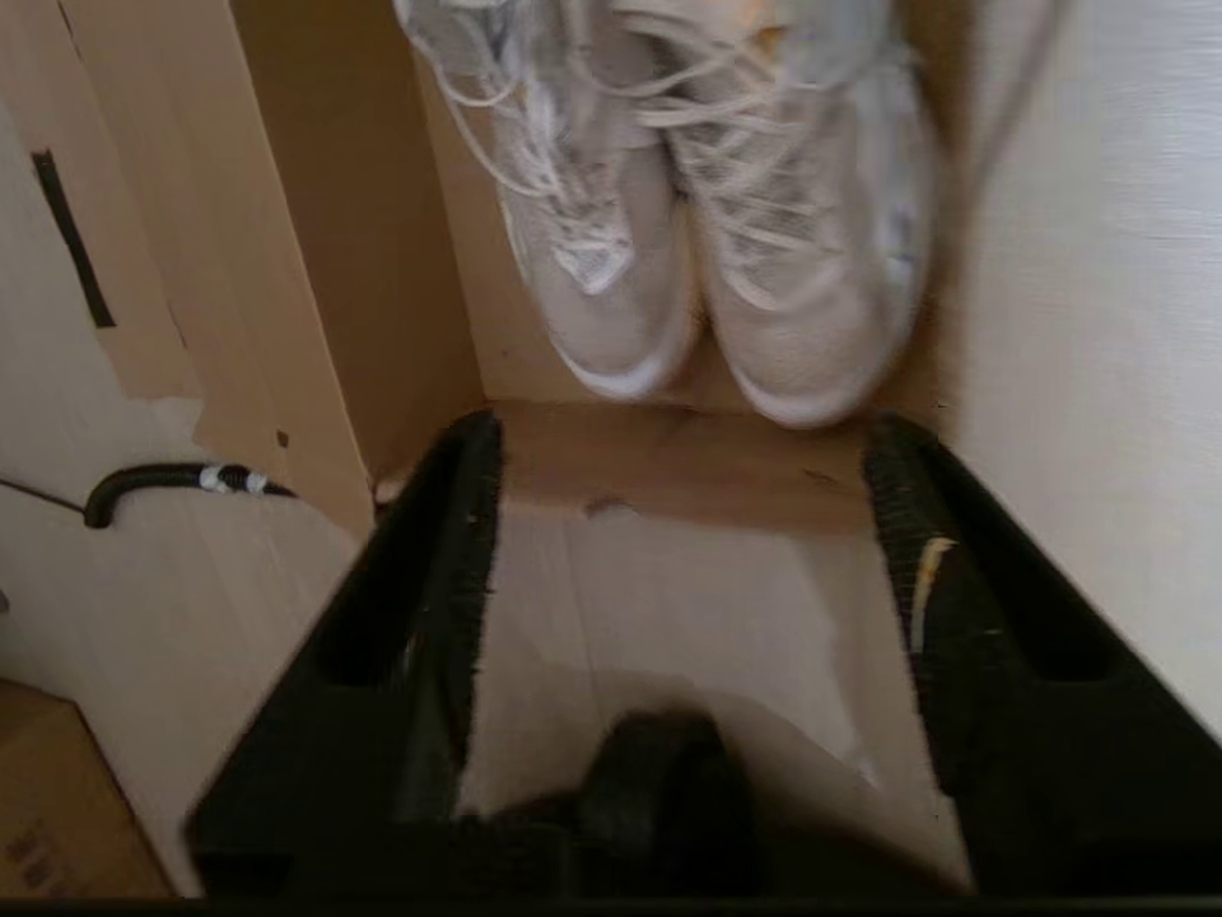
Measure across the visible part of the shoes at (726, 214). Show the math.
True size ~ 22.4 cm
Edges: (500, 214), (937, 214)
Apparent size = 937 - 500 = 437 px
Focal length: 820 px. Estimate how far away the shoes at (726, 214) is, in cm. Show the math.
Distance = focal length * true size / apparent size = 820 * 22.4 / 437 = 42.0 cm
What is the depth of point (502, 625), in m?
0.666
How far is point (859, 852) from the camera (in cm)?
60.5
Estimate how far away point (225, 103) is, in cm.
42.5
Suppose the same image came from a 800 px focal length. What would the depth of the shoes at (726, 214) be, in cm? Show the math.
Distance = focal length * true size / apparent size = 800 * 22.4 / 437 = 41.0 cm
